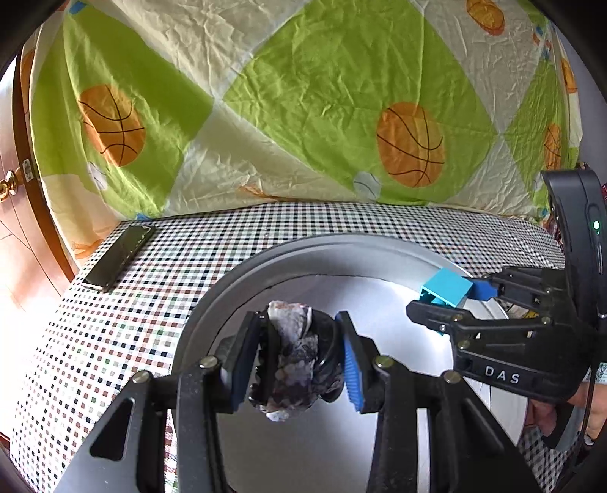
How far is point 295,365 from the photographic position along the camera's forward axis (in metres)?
0.097

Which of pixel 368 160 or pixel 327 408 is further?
pixel 368 160

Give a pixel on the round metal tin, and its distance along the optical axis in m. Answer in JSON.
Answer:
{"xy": [243, 277], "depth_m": 0.202}

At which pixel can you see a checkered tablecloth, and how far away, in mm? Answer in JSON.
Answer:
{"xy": [125, 315], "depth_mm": 216}

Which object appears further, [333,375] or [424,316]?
[424,316]

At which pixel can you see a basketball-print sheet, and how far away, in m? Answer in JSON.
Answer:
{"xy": [304, 114], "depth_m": 0.294}

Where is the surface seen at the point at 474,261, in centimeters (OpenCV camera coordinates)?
(29.1, 0.3, 30.0)

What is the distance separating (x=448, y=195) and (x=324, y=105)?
0.318 metres

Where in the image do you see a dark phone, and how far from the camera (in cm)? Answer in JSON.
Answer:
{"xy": [121, 260], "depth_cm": 28.2}

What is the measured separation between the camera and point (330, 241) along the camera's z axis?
0.791ft

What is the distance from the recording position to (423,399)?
2.32 inches

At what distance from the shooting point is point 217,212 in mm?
398

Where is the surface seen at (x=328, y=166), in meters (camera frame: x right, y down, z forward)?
(0.054, -0.156, 0.366)

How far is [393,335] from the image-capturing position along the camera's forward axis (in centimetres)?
20.3

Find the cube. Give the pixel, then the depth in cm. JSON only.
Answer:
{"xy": [446, 290], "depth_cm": 13.9}

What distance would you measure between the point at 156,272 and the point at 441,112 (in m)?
0.517

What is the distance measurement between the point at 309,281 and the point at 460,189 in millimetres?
400

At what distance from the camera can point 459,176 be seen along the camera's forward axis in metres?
0.367

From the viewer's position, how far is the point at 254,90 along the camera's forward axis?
263mm

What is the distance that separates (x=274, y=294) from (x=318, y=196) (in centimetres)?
23.9

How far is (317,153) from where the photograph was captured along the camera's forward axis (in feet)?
1.137

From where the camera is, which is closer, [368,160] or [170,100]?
[170,100]
